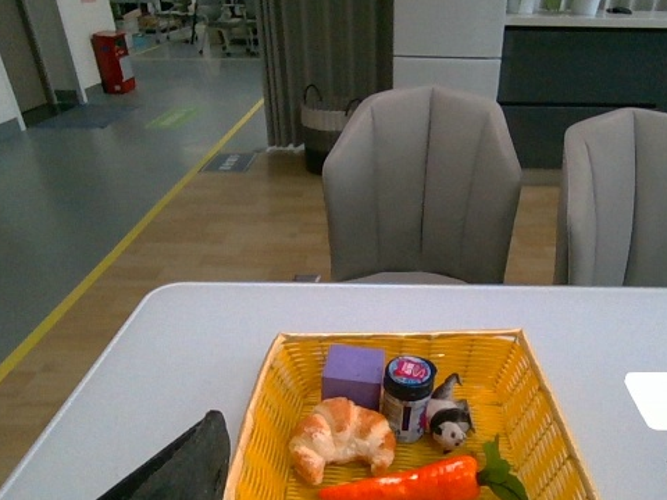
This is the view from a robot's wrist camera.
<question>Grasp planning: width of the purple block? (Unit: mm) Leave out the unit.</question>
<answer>57</answer>
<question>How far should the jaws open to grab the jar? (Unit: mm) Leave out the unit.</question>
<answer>41</answer>
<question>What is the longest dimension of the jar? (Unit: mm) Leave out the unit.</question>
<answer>83</answer>
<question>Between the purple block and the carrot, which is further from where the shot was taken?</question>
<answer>purple block</answer>
